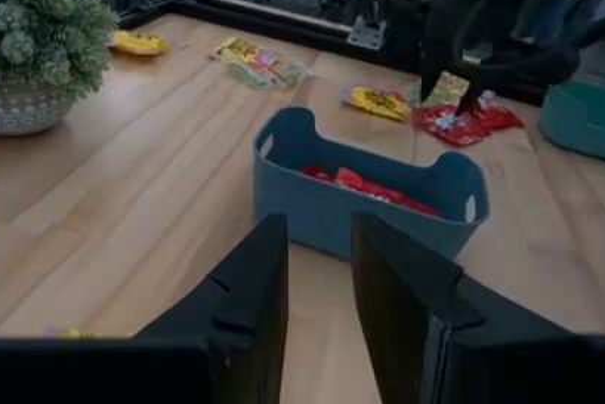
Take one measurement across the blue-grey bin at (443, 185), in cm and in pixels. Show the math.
True span ≈ 14.3 cm
Edge pixels: (254, 163), (477, 227)
Apparent span = √((477 - 254)² + (227 - 163)²) = 232 px
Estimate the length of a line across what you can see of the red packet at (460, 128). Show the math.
True span ≈ 7.5 cm
Edge pixels: (422, 108), (481, 140)
Apparent span = √((481 - 422)² + (140 - 108)²) = 67 px
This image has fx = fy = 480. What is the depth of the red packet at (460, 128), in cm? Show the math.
Distance = focal length · true span / apparent span = 480 · 7.5 / 67 = 53.7 cm
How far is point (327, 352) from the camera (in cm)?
25.5
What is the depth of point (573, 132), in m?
0.55
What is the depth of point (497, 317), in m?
0.06
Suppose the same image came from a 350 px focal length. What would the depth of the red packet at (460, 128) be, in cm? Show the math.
Distance = focal length · true span / apparent span = 350 · 7.5 / 67 = 39.2 cm
